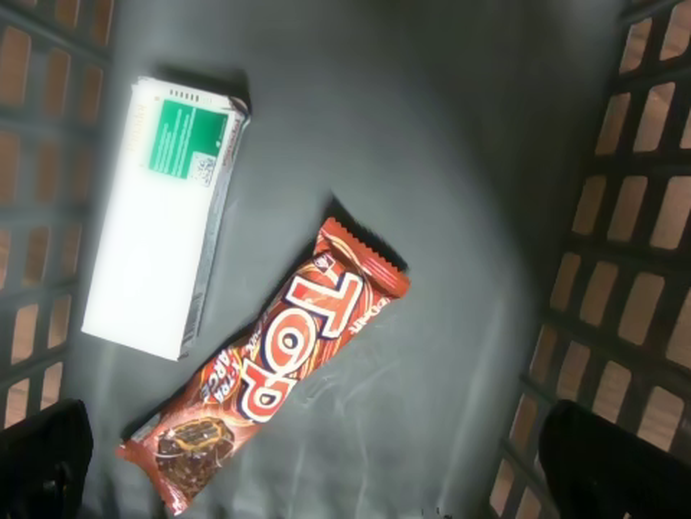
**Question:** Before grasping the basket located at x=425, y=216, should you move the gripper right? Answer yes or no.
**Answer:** yes

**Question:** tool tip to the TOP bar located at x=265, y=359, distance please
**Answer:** Measured from the fingertips, the TOP bar located at x=265, y=359 is 13.8 cm away.

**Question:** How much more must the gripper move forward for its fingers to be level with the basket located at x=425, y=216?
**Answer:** The basket located at x=425, y=216 lies ahead of the gripper tips, along the gripper axis, by 15.6 cm.

